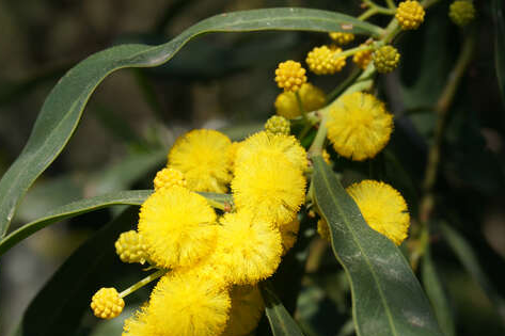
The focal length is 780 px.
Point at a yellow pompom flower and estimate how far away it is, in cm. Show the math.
Location: (177, 227)
Opposite edges: (163, 189), (191, 264)
Size in pixels = √((191 - 163)² + (264 - 189)²) = 80 px
True size ≈ 1.4 cm
Distance = focal length · true size / size in pixels = 780 · 1.4 / 80 = 13.7 cm
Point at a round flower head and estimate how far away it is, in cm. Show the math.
Location: (189, 308)
Opposite edges: (153, 290), (225, 326)
Size in pixels = √((225 - 153)² + (326 - 290)²) = 80 px
True size ≈ 1.4 cm
Distance = focal length · true size / size in pixels = 780 · 1.4 / 80 = 13.7 cm
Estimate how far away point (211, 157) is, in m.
0.152
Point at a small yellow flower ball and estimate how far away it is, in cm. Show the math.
Location: (359, 126)
Opposite edges: (350, 94), (366, 158)
Size in pixels = √((366 - 350)² + (158 - 94)²) = 66 px
True size ≈ 1.3 cm
Distance = focal length · true size / size in pixels = 780 · 1.3 / 66 = 15.4 cm
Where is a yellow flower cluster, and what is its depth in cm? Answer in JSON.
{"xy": [214, 252], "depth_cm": 13.7}
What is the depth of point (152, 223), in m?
0.135
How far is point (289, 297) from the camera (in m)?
0.165
